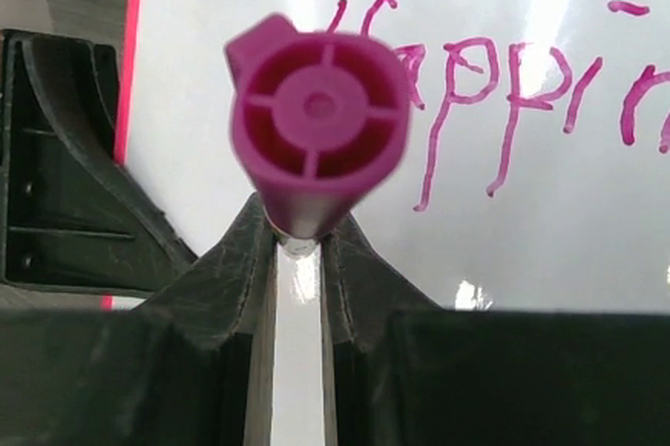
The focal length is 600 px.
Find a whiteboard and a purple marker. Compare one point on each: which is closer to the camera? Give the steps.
Whiteboard: at (603, 65), depth ≈ 17.4 cm
Purple marker: at (319, 120), depth ≈ 5.3 cm
Depths: 5.3 < 17.4
Closer to the camera: purple marker
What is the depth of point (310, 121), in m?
0.053
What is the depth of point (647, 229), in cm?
17.1
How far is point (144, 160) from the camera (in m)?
0.249
